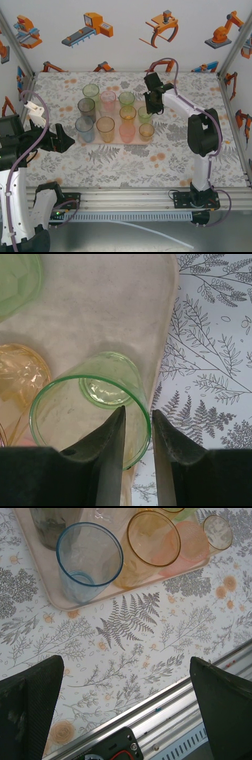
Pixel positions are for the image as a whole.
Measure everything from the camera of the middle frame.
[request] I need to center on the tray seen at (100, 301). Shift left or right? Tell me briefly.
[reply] The tray seen at (100, 301)? left.
